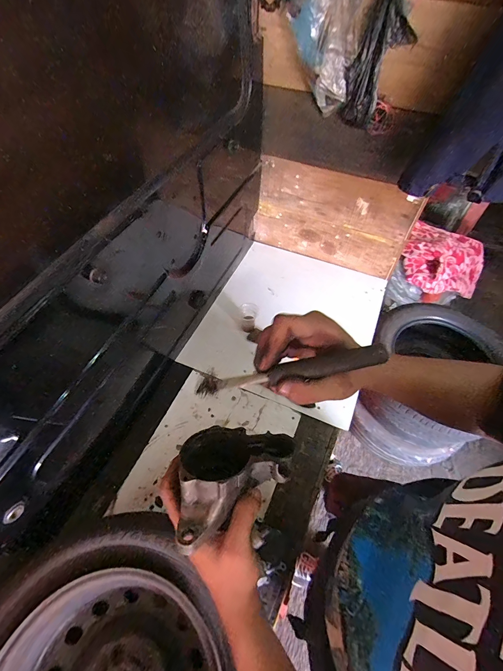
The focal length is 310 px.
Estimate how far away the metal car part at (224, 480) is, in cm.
30.0
